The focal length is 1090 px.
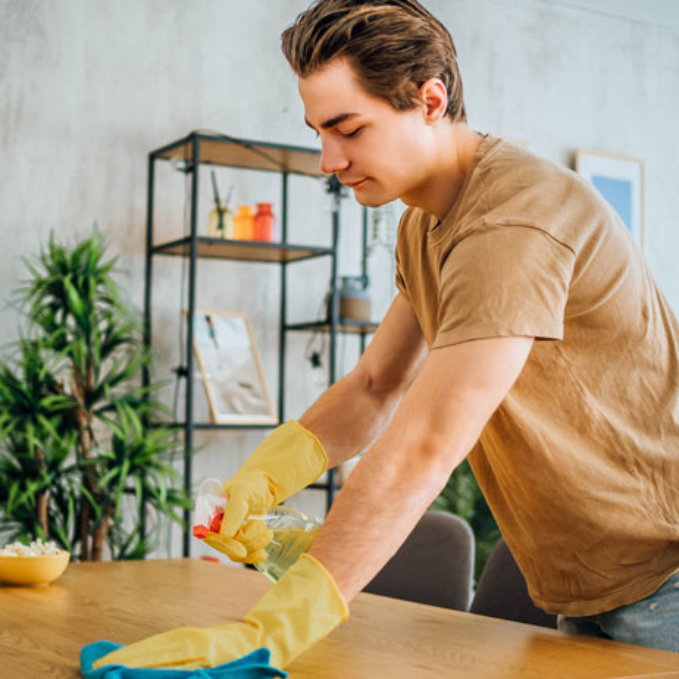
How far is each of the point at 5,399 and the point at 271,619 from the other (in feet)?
7.18

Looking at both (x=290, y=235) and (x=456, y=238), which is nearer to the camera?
(x=456, y=238)

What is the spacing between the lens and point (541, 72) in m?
4.65

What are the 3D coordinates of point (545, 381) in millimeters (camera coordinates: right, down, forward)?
(254, 52, 1350)

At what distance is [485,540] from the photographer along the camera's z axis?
404cm

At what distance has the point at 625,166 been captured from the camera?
15.8 feet

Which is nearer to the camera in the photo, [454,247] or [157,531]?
[454,247]

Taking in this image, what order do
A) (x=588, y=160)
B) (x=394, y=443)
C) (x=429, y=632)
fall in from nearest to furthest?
(x=394, y=443) → (x=429, y=632) → (x=588, y=160)

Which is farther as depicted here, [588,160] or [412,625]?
[588,160]

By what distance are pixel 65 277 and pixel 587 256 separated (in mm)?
2123

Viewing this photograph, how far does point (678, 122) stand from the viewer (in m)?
5.02

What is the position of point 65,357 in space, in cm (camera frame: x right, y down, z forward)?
(-84, 6, 335)

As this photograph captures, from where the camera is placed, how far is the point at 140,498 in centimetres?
314

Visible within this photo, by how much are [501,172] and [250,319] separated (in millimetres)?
2600

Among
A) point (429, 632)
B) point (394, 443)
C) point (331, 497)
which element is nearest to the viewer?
point (394, 443)

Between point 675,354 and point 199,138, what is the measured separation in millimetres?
2220

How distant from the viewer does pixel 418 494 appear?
1170 millimetres

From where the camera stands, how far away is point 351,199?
4.07 m

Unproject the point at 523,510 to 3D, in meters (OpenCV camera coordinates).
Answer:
(0.24, 0.22, 1.42)

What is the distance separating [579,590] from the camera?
4.61 ft

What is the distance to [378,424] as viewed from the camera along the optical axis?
1706 millimetres

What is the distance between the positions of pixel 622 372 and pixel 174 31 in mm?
2872

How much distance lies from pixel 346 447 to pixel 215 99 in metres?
2.49
